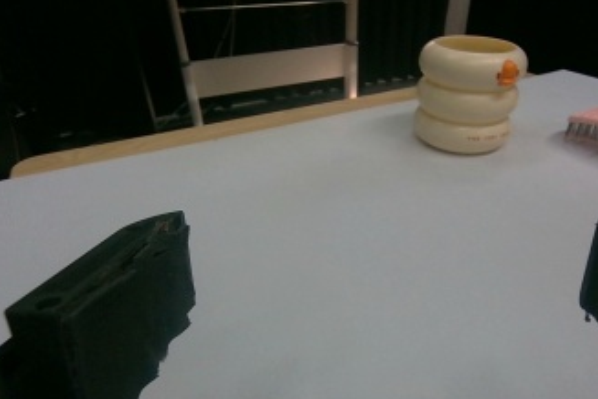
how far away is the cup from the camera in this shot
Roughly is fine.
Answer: 36 centimeters
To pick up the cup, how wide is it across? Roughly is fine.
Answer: 10 centimeters
